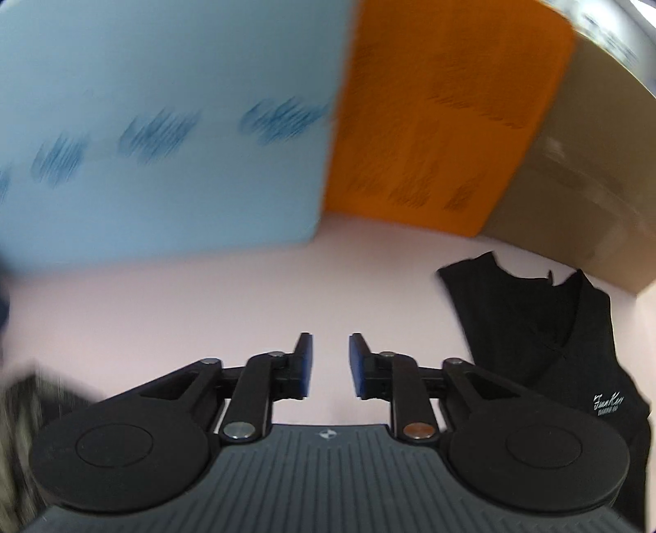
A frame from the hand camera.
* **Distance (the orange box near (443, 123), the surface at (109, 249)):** 33 centimeters
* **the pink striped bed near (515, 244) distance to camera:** No pink striped bed visible
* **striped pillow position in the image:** Not in view
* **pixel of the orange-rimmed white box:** Not in this picture
